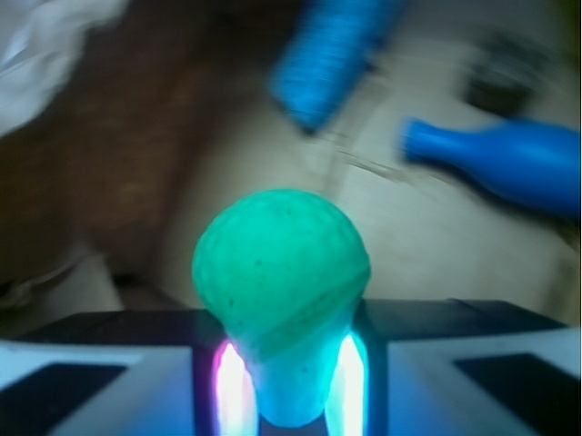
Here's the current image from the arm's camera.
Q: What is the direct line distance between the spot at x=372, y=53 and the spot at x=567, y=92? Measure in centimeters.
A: Approximately 9.6cm.
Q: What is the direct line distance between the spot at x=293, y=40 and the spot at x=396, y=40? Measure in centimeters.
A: Approximately 5.4cm.
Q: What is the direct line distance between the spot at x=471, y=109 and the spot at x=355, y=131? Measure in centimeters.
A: Approximately 5.5cm.
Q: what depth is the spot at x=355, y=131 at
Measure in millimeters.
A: Its depth is about 146mm.
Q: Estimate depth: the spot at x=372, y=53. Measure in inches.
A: It's roughly 5.8in from the lens.
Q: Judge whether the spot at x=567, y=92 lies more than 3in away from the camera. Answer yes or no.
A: yes
